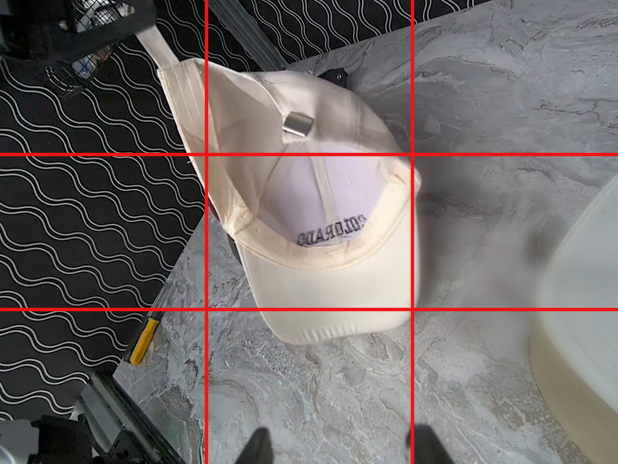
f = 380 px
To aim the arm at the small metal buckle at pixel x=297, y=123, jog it 0.045 m left and 0.014 m up.
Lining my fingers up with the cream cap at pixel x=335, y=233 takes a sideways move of 0.013 m left.
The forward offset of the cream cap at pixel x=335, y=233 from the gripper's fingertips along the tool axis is 0.288 m.
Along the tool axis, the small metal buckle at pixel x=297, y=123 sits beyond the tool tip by 0.286 m.
